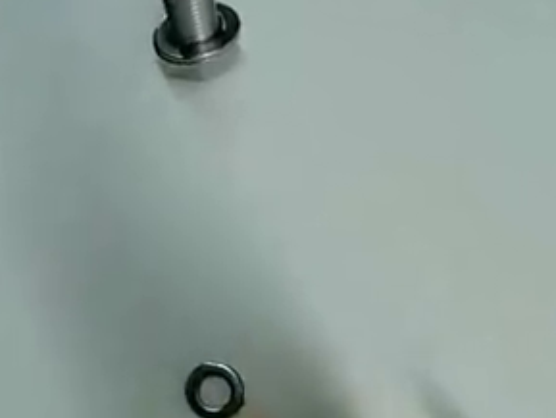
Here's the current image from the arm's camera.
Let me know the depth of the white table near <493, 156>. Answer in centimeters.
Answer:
About 15.5 centimeters from the camera.
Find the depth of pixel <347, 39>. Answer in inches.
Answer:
Somewhere near 7.0 inches.
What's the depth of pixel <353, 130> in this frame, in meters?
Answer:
It's roughly 0.159 meters from the lens.
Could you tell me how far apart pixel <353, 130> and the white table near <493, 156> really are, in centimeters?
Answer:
Estimated: 6.2 centimeters.
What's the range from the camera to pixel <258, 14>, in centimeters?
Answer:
Maybe 18.6 centimeters.
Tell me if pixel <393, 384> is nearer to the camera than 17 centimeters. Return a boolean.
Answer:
true
